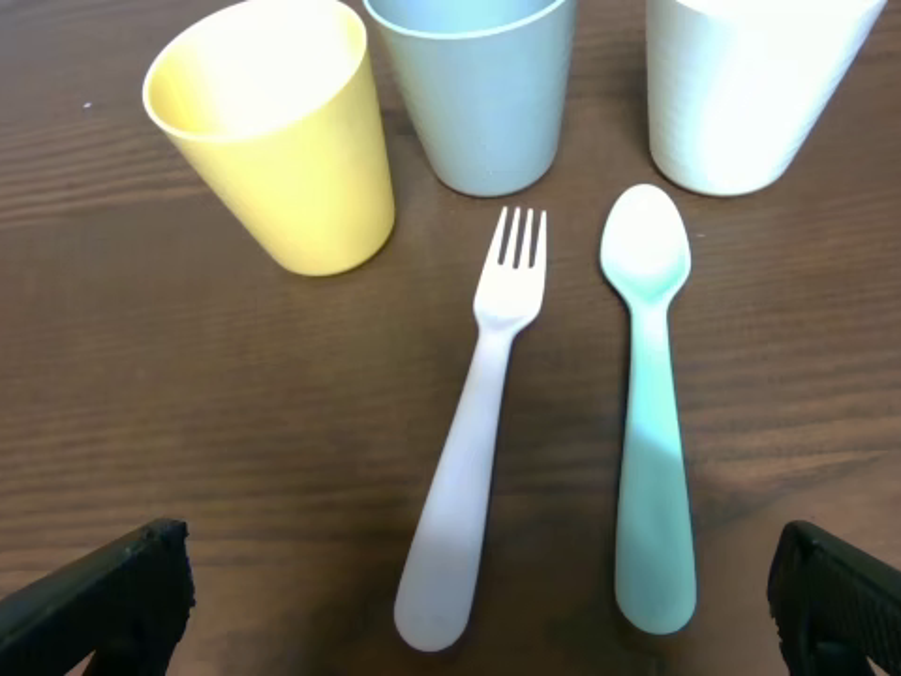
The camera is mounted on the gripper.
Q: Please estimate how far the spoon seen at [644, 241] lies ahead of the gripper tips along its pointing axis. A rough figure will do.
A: 6 in
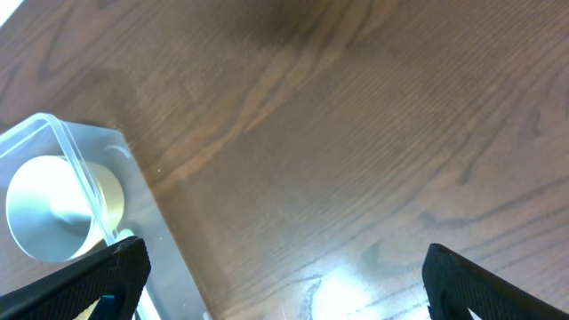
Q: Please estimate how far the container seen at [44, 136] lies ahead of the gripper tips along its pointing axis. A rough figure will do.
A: 8 in
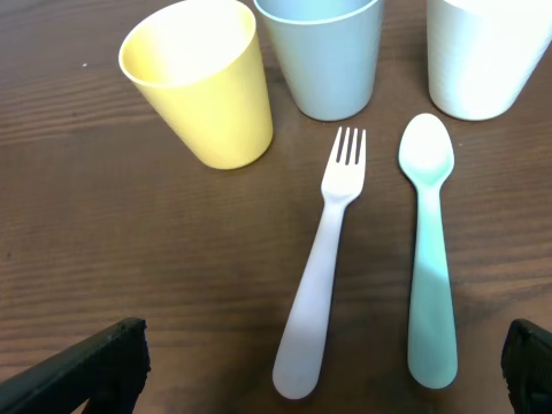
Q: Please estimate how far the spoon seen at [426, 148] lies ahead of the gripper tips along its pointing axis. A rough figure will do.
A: 6 in
